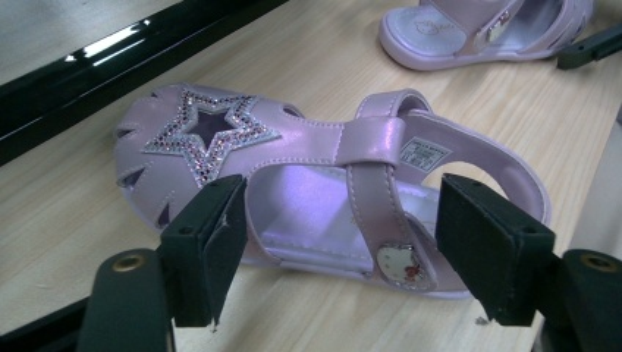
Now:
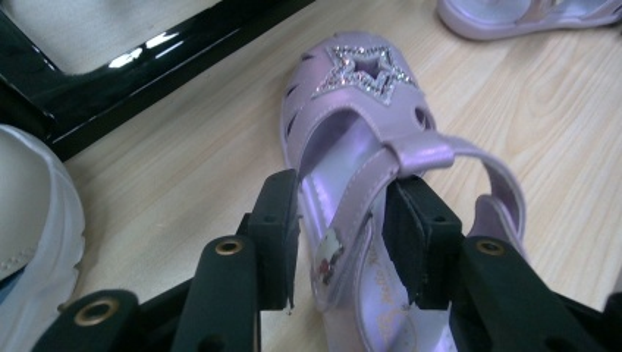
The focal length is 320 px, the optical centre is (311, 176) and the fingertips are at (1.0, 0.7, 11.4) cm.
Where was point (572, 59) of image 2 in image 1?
[510, 92]
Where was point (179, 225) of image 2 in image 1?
[69, 283]
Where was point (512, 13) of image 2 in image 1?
[451, 46]
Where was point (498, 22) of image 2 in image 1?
[436, 54]
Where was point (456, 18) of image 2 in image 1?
[397, 48]
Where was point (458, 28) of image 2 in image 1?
[398, 58]
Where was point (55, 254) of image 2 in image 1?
out of view
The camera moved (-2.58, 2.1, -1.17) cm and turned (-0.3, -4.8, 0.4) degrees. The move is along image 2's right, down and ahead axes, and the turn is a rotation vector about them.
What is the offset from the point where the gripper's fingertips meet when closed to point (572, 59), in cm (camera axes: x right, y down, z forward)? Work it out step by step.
Match in image 1: (510, 92)
Lens distortion: small
With the camera's turn undone = (510, 92) rotated by (0.3, 4.8, -0.4) degrees = (549, 84)
Parallax in y = 84 - 59 = 25 px
Pixels from centre = 84 - 176 = -92 px
Depth = (focal length * move down - pixels from centre * move ahead) / parallax = (320 * 2.1 - (-92) * (-1.17)) / 25 = (672 - 107.64) / 25 = 564.36 / 25 = 22.6 cm
Right of the camera ≈ 18.7 cm
Down from the camera ≈ -8.4 cm
From the fingertips = (right, down, depth) - fingertips = (18.7, -8.4, 22.6) - (1.0, 0.7, 11.4) = (17.7, -9.1, 11.2) cm
If I closed now, would that point be between the fingertips? no
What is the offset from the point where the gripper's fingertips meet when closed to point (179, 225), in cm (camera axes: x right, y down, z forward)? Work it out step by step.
Match in image 1: (69, 283)
Lens distortion: small
With the camera's turn undone = (69, 283) rotated by (0.3, 4.8, -0.4) degrees = (110, 277)
Parallax in x = 110 - 179 = -69 px
Pixels from centre = 110 - 311 = -201 px
Depth = (focal length * move right - pixels from centre * move ahead) / parallax = (320 * (-2.58) - (-201) * (-1.17)) / (-69) = (-825.6 - 235.17) / (-69) = -1060.77 / (-69) = 15.4 cm
Right of the camera = (x - centre x) * depth / focal length = (179 - 311) * 15.4 / 320 = -6.4 cm
Down from the camera = (y - centre y) * depth / focal length = (225 - 176) * 15.4 / 320 = 2.4 cm
From the fingertips = (right, down, depth) - fingertips = (-6.4, 2.4, 15.4) - (1.0, 0.7, 11.4) = (-7.4, 1.7, 4.0) cm
If I closed now, would that point be between the fingertips? no
